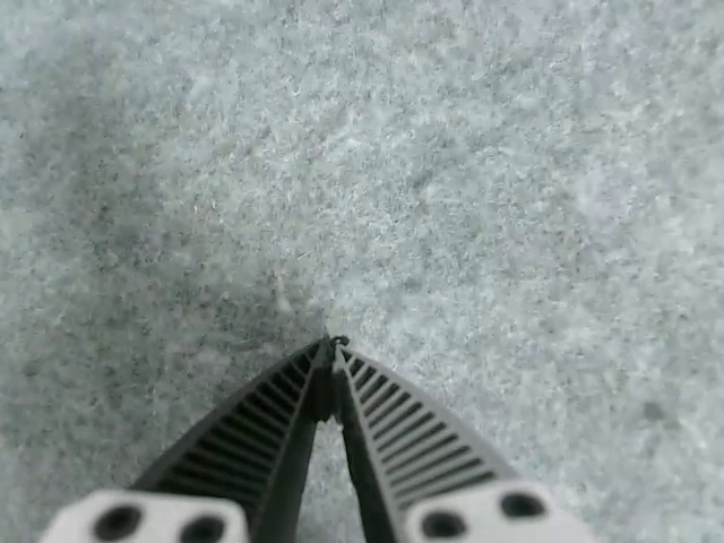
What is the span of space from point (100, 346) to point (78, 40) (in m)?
0.111

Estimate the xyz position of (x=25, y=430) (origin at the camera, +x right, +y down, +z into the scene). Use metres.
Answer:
(-0.108, 0.051, 0.163)

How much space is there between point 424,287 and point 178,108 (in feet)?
0.340

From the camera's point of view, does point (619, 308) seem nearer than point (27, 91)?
Yes

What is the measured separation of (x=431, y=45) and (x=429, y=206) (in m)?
0.054

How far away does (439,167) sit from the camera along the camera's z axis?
16.0 cm

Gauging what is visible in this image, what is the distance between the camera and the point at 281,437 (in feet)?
0.321

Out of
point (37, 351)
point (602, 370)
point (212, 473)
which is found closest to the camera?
point (212, 473)

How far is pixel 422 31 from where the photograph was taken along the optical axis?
168 mm

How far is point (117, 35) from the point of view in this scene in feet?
0.599

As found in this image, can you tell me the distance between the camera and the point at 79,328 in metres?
0.166

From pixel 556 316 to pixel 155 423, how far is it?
0.126m

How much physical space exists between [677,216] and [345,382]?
4.34 inches

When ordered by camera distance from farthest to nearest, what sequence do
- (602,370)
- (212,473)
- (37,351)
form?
(37,351)
(602,370)
(212,473)

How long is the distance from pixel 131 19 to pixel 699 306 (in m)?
0.207

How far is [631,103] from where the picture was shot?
0.156 meters

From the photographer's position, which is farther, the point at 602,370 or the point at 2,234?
the point at 2,234

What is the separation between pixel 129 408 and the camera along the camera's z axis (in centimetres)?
16.0

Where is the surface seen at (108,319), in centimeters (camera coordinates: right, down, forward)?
(-8.2, 1.6, 16.6)

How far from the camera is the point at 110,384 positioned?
0.162m

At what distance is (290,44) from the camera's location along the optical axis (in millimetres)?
173

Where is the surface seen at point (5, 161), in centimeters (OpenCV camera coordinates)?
(-12.6, -3.9, 18.0)

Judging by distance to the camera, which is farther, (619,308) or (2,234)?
(2,234)
